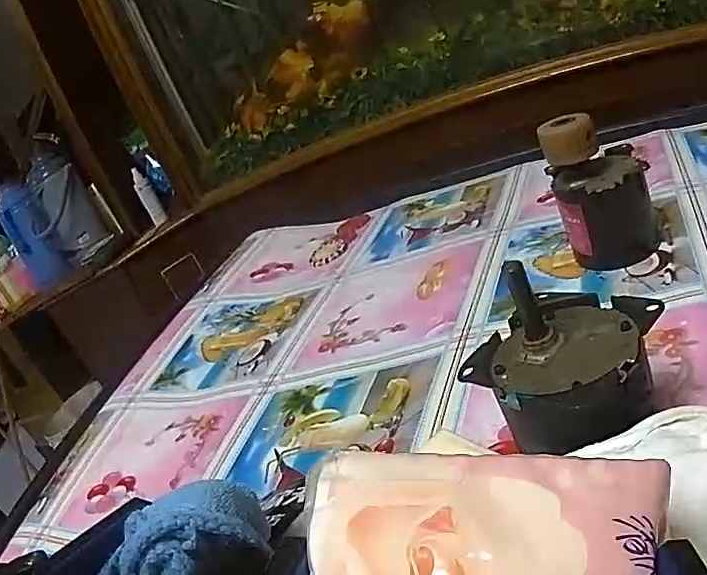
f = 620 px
Tell me the distance from the viewpoint to the spot at pixel (446, 24).
(A) 4.1 ft
(B) 7.0 ft
Answer:
A
Please report the distance between the lens and the spot at pixel (3, 52).
(A) 14.9 ft
(B) 9.9 ft
(C) 6.6 ft
(D) 22.4 ft
Answer:
C
Estimate the distance from the camera to the spot at pixel (46, 106).
(A) 10.1 ft
(B) 6.0 ft
(C) 16.9 ft
Answer:
B
Tell me if the spot at pixel (635, 410) is nearer to the camera than 0.3 ft.
(A) Yes
(B) No
Answer:
B
Estimate the distance from the camera to the spot at pixel (411, 152).
(A) 1.7 ft
(B) 2.7 ft
(C) 6.9 ft
(D) 4.3 ft
Answer:
D
Find the distance between the spot at pixel (241, 89) and the camera.
(A) 4.9 ft
(B) 9.3 ft
(C) 17.9 ft
Answer:
A
Distance of the spot at pixel (494, 377) from the lens?
(A) 1.5 ft
(B) 0.7 ft
Answer:
B
